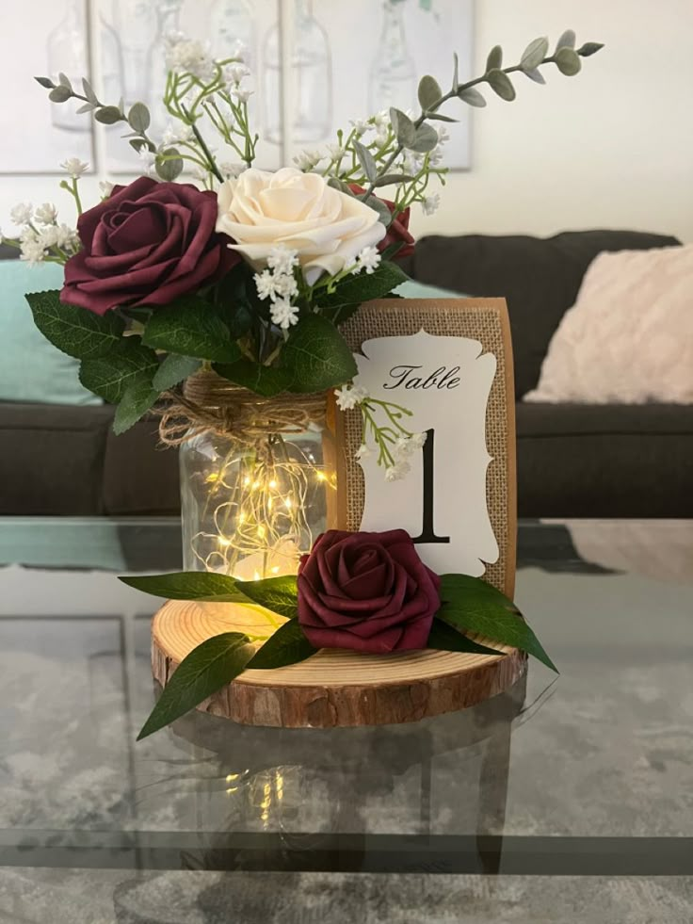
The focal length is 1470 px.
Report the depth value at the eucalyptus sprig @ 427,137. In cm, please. approximately 72.4 cm
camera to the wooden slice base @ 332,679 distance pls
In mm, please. approximately 727 mm
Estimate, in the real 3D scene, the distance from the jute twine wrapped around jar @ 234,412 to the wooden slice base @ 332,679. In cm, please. approximately 15.0 cm
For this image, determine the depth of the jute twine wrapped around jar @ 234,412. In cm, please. approximately 77.2 cm
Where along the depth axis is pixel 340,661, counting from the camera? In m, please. approximately 0.750 m
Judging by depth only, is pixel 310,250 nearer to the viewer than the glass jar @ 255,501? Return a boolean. true
